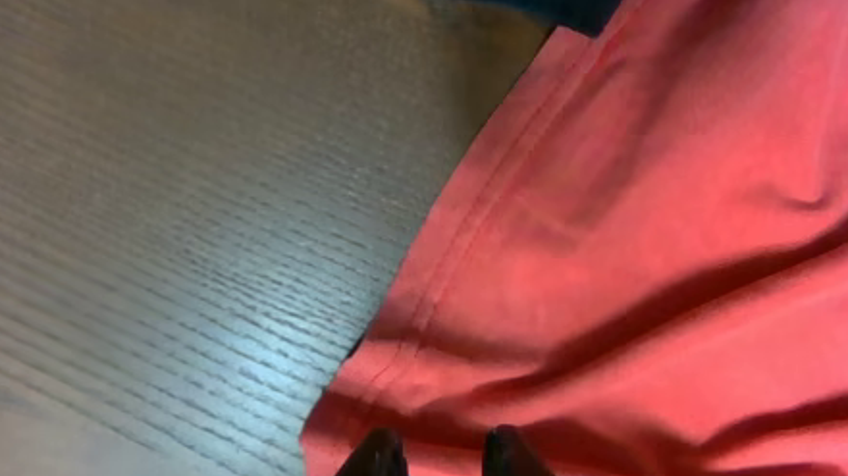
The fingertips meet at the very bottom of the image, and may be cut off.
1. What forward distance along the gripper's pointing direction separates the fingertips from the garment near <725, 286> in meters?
0.122
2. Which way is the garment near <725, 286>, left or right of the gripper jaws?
right
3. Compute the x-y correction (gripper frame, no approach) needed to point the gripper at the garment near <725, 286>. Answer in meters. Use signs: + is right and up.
(0.100, -0.042)
